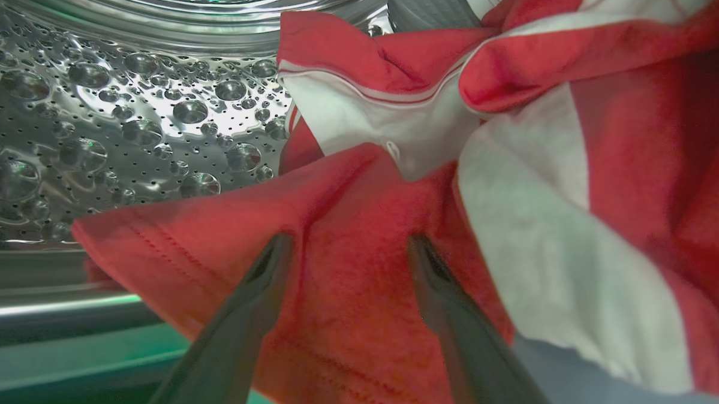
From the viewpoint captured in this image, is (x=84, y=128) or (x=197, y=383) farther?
(x=84, y=128)

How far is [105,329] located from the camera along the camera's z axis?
0.08 meters

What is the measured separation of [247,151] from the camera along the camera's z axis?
0.753 feet

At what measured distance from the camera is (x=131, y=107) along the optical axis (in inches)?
8.40

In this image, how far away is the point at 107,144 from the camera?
0.19 meters

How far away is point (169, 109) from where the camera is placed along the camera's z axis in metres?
0.23

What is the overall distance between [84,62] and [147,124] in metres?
0.07

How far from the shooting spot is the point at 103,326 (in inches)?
3.17

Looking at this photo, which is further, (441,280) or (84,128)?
(84,128)

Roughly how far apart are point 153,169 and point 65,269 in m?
0.13

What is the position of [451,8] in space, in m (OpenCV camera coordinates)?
(0.066, -0.141, 0.213)

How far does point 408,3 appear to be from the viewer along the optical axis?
0.23 metres

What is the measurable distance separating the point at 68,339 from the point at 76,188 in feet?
0.46

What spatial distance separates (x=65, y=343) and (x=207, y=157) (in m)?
0.17

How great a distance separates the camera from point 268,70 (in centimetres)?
26.6

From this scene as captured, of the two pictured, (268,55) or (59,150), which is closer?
(59,150)

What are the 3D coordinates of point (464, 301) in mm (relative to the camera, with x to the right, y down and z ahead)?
(28, 27, 77)
